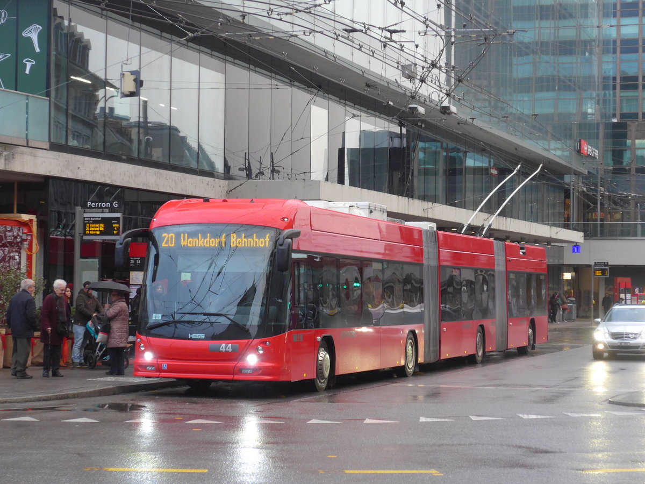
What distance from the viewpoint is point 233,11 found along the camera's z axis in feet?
84.5

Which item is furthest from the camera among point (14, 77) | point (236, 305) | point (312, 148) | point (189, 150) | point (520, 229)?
point (520, 229)

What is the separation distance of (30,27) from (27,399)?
37.8 feet

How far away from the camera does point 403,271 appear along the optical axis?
19484 mm

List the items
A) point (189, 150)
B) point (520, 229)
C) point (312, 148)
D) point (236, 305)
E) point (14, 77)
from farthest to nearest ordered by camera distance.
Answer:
point (520, 229)
point (312, 148)
point (189, 150)
point (14, 77)
point (236, 305)

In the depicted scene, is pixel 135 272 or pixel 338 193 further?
pixel 338 193

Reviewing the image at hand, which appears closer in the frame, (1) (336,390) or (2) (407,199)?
(1) (336,390)

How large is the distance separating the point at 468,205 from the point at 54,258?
3164 centimetres

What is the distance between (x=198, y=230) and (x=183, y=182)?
40.5ft

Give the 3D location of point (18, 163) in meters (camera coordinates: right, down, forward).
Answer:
(-6.58, -1.70, 20.70)

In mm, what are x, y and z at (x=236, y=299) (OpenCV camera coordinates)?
(-1278, 861, 14258)

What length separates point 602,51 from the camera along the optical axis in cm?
7331

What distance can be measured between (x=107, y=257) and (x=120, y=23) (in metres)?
5.95

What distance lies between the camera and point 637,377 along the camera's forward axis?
19.9 metres

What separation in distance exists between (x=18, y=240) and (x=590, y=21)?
5321 centimetres

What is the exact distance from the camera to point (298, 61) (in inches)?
1242

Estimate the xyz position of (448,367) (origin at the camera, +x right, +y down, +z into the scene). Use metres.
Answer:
(3.09, 3.07, 23.47)

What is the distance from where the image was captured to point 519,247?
2816cm

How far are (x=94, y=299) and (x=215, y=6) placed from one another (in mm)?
10054

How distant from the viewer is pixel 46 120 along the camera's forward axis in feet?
71.7

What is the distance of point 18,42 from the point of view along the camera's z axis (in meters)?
22.2

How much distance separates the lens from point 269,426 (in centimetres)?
1116

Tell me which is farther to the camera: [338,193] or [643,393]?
[338,193]
